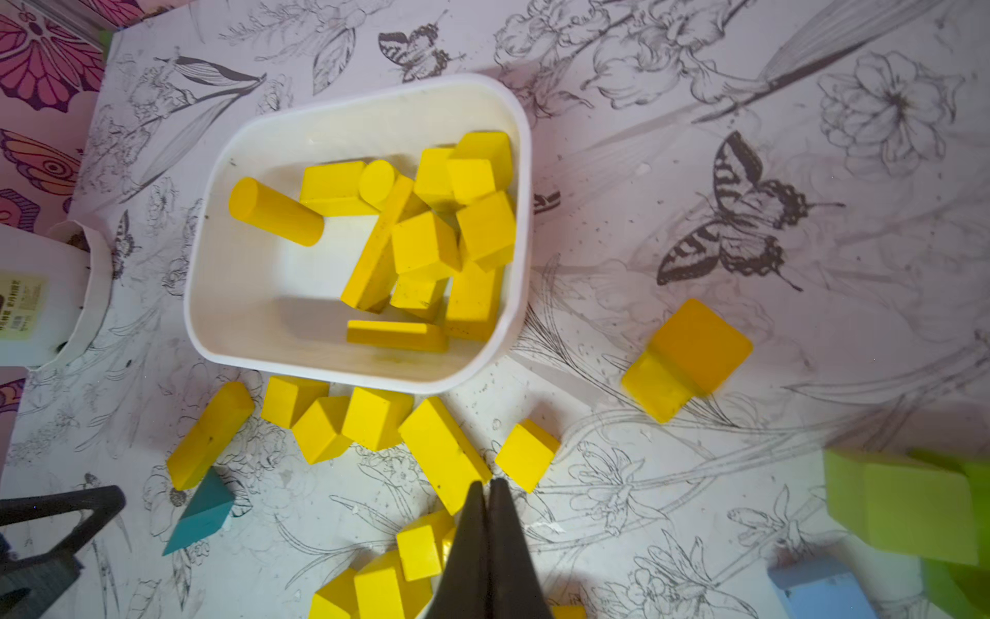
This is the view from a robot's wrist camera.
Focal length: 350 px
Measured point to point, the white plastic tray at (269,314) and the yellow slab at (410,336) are 15 centimetres apart.
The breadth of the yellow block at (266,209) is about 3 centimetres.
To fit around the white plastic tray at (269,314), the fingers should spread 16 centimetres.
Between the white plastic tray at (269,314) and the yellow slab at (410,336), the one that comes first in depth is the yellow slab.
